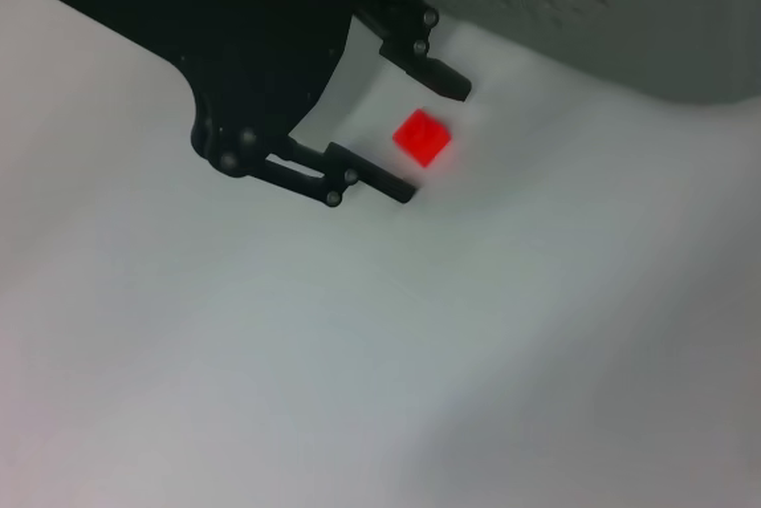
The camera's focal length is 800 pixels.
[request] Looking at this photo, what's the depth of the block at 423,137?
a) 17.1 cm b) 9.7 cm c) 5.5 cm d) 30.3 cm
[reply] d)
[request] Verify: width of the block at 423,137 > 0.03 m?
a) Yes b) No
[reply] b)
